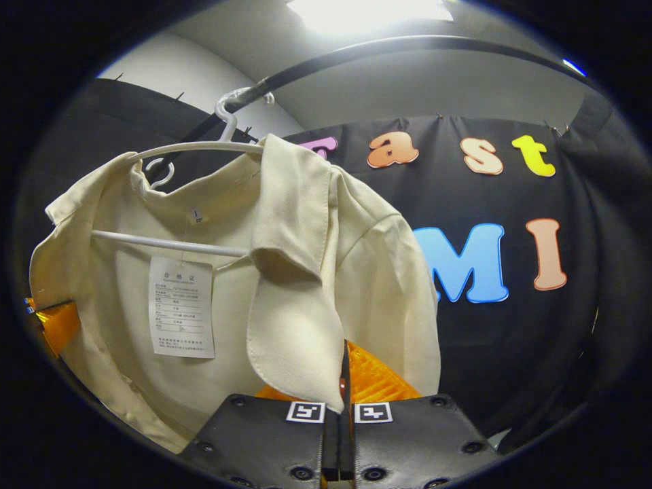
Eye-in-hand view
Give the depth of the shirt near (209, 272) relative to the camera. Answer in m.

0.158 meters

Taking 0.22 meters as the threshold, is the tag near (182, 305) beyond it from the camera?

No

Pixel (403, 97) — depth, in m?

1.726 meters

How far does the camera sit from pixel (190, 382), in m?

0.125 meters

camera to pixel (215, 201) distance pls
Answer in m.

0.151 meters

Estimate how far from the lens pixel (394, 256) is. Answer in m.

0.155 meters

